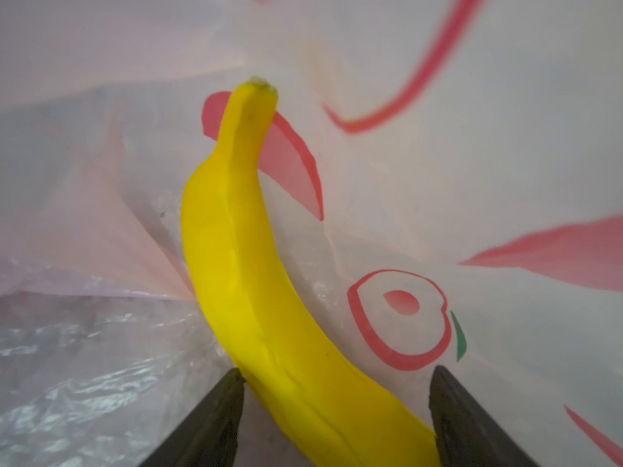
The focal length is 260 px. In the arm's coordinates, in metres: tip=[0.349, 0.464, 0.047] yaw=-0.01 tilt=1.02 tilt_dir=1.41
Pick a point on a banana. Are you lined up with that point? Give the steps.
Banana: at (345, 420)
Going straight down, the gripper lands at: (322, 383)
Error right in the picture ≈ 0.002 m
Error up in the picture ≈ -0.011 m
Picture right, in the arm's axes = (cos(yaw), sin(yaw)) = (cos(-0.01), sin(-0.01)) = (1.000, -0.010)
Picture up, in the arm's axes = (-sin(yaw), cos(yaw)) = (0.010, 1.000)
Move = error right × picture right + error up × picture up = 0.002 × (1.000, -0.010) + (-0.011) × (0.010, 1.000) = (0.002, -0.011) m
New position = tip + move = (0.349, 0.464) + (0.002, -0.011) = (0.351, 0.453) m
Distance to move = √(0.002² + (-0.011)²) = 0.011 m
Lined up (within 0.02 m)? 0.011 < 0.02, so yes
